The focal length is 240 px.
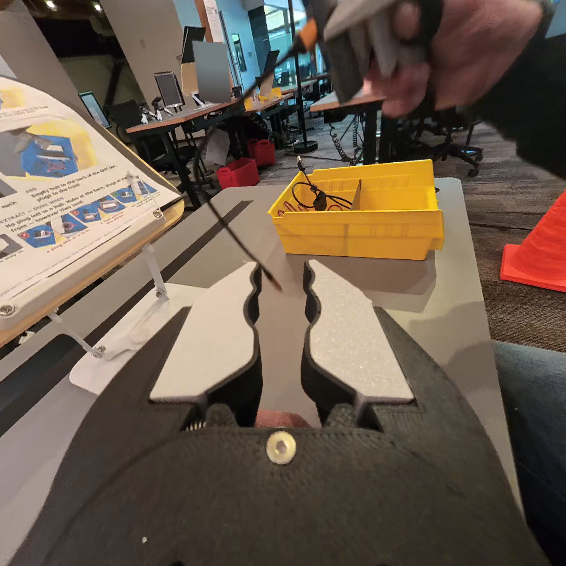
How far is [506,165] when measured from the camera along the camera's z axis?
6.848ft

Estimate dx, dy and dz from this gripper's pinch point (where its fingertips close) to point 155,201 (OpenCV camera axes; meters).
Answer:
(-0.187, -0.109, 0.204)

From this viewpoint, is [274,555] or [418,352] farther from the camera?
[418,352]

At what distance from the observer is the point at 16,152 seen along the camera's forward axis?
29.6 cm

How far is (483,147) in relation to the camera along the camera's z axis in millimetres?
2470

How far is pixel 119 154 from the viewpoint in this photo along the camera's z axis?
1.213 feet

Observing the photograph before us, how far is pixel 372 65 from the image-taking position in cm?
24.1

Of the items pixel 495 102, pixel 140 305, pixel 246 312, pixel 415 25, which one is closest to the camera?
pixel 246 312

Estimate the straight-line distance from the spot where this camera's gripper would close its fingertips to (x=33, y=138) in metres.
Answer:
0.410

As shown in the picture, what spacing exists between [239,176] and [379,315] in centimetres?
292.7

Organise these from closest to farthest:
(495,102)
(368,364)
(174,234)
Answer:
(368,364) < (495,102) < (174,234)

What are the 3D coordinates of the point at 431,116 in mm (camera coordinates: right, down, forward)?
(1269, -1420, 2030)

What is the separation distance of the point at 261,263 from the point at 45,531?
0.473 m

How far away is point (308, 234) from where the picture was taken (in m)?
0.450

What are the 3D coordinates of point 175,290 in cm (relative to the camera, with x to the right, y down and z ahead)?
(-22.2, 1.5, 49.0)

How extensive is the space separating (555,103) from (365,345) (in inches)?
12.66

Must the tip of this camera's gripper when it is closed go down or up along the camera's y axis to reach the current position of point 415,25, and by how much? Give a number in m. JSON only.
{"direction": "up", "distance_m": 0.194}

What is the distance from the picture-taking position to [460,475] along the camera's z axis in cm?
4.8

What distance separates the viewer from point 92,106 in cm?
236.8

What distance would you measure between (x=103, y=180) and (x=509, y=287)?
62.95 inches

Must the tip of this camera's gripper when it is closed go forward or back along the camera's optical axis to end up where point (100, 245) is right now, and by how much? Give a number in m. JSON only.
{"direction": "forward", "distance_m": 0.147}

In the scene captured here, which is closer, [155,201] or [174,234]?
[155,201]

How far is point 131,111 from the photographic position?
2.263 metres

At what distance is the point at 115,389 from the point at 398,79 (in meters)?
0.333

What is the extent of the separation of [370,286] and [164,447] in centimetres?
38.9

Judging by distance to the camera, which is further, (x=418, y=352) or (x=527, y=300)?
(x=527, y=300)

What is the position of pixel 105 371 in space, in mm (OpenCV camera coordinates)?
(-277, 138, 370)
